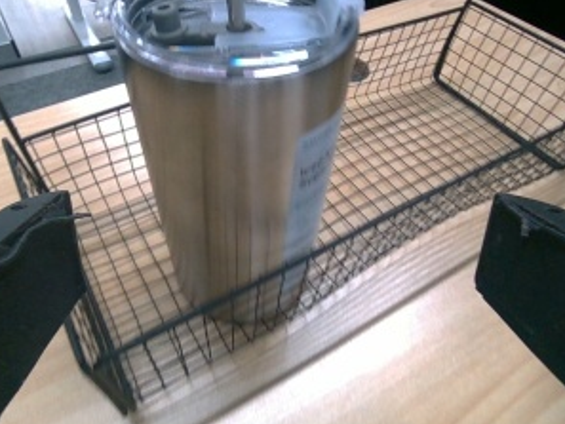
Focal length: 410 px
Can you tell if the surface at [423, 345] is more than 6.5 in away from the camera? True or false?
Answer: True
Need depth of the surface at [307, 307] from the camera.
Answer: Approx. 10.0 in
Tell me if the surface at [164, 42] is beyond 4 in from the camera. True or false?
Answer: True
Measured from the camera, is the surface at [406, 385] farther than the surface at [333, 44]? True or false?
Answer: True
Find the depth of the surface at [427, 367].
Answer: Approx. 9.4 in
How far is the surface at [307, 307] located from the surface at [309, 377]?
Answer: Approx. 1.7 in
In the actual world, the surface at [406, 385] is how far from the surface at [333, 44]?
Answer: Approx. 7.3 in
